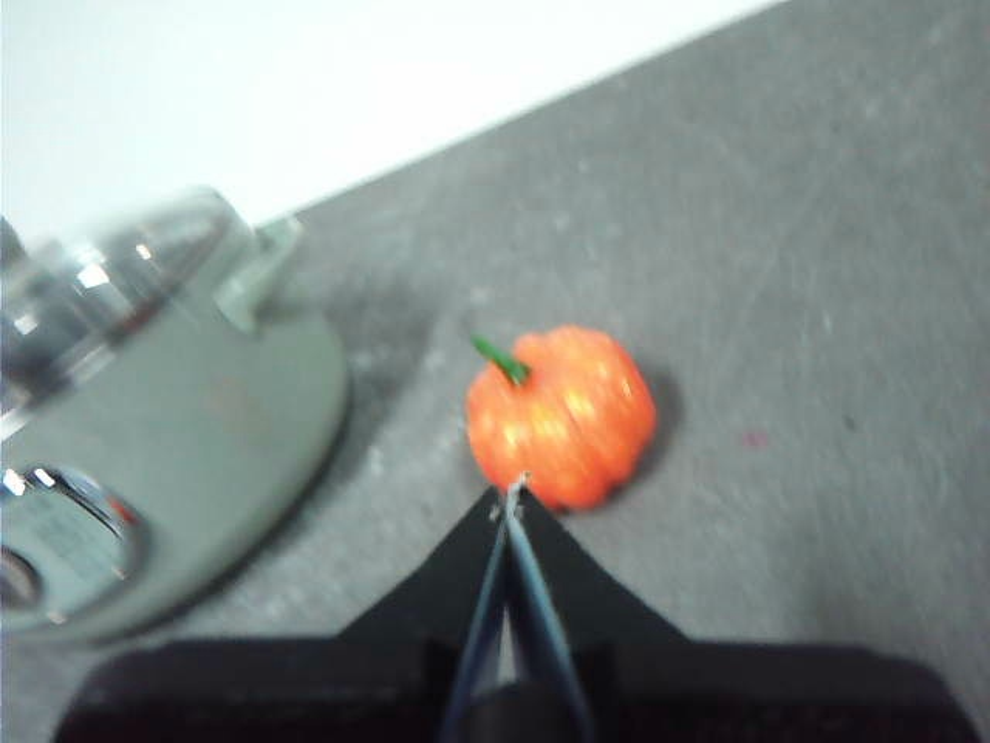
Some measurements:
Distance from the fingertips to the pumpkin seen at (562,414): 14.9 cm.
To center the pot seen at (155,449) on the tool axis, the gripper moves 15.6 cm left and 7.4 cm down.
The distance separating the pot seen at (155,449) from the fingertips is 23.8 cm.
